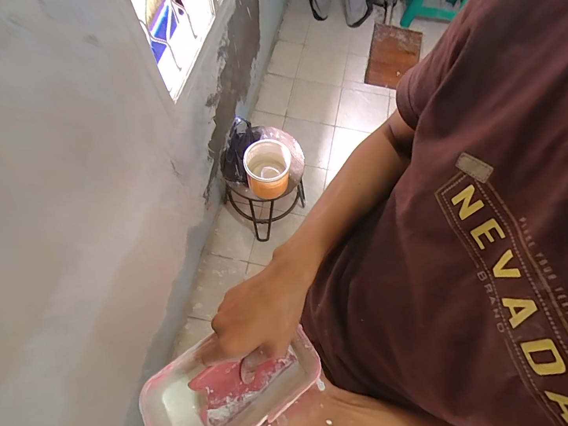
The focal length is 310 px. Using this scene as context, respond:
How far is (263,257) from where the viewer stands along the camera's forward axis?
1511mm

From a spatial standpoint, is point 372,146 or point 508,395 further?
point 372,146

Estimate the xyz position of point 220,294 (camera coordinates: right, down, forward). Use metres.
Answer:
(-0.297, 0.382, 1.443)

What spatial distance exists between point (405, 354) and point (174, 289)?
3.632 ft

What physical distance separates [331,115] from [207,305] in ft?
4.281

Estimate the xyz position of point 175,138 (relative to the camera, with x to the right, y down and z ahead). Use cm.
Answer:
(-34.2, -23.3, 97.0)

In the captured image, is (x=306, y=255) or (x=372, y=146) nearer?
(x=306, y=255)

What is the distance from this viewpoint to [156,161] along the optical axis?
2.852 ft

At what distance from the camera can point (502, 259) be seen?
198 mm

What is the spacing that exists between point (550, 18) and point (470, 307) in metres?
0.188

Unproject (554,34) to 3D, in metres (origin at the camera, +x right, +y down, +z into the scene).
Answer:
(0.152, -0.100, 0.173)

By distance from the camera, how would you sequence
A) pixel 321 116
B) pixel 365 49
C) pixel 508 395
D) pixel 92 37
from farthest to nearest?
pixel 365 49 > pixel 321 116 > pixel 92 37 > pixel 508 395

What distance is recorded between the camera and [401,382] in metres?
0.304

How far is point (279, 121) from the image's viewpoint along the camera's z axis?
6.005 ft

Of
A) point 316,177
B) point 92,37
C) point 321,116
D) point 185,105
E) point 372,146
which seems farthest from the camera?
point 321,116

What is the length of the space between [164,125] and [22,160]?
0.370 meters

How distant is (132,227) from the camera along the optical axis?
826 mm

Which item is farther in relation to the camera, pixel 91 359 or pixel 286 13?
pixel 286 13

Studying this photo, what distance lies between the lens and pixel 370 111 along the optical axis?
1884mm

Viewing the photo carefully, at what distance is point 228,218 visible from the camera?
1572 millimetres

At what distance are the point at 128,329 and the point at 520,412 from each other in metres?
1.002

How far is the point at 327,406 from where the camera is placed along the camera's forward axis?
14.67 inches

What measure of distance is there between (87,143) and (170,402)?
1.687 ft
